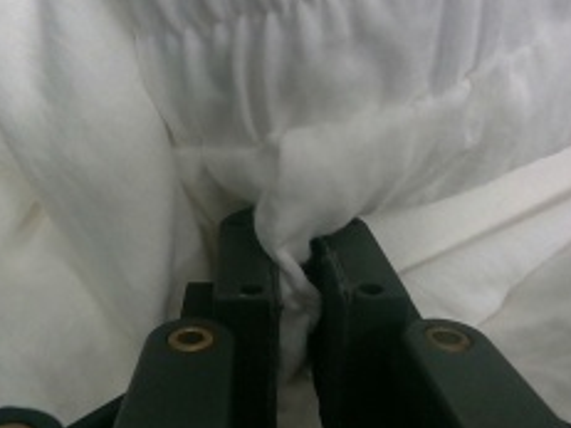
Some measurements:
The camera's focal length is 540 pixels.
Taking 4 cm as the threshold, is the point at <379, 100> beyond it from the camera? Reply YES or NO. YES
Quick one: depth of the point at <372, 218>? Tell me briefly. About 10.4 cm from the camera.
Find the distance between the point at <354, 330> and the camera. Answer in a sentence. I'd say 7.6 cm.
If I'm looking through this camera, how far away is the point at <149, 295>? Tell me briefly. 9.1 cm or so.
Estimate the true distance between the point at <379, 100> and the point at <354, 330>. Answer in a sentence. I get 4.1 cm.
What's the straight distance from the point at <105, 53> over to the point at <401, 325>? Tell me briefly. Around 6.9 cm.
